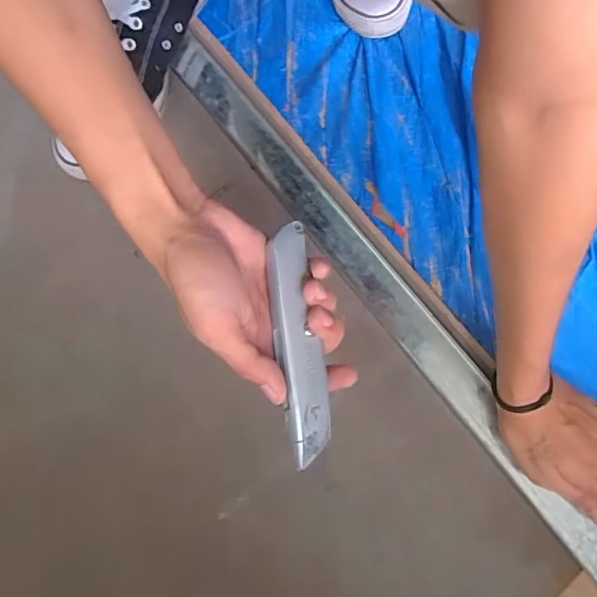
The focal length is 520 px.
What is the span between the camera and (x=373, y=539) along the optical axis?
0.435 m

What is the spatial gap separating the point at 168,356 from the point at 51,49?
0.280 metres

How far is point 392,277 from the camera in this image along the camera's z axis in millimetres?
465

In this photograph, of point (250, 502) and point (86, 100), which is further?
point (250, 502)

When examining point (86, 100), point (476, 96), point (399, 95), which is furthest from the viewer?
point (399, 95)

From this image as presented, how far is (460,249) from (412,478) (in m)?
0.199

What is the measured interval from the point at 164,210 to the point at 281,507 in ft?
0.878

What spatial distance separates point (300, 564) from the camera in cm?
44.1

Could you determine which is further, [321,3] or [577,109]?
[321,3]

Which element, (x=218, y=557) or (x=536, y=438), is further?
(x=218, y=557)

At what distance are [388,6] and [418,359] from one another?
358 millimetres

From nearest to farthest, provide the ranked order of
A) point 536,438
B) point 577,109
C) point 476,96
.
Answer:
point 577,109
point 476,96
point 536,438

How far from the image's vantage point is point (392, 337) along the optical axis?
1.499ft

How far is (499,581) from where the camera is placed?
1.346ft

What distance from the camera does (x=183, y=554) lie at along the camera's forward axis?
0.457 m

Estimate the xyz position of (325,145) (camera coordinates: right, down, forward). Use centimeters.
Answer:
(3.0, -15.7, 51.0)

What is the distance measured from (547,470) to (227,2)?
0.554 metres

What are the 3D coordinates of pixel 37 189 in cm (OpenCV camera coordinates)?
(-24.2, -11.0, 52.9)

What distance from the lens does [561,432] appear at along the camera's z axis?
376mm

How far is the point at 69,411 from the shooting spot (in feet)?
1.620

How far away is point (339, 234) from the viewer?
0.481m

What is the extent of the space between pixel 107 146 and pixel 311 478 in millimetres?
302

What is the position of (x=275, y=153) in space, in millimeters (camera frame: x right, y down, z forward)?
(-19, -146, 507)
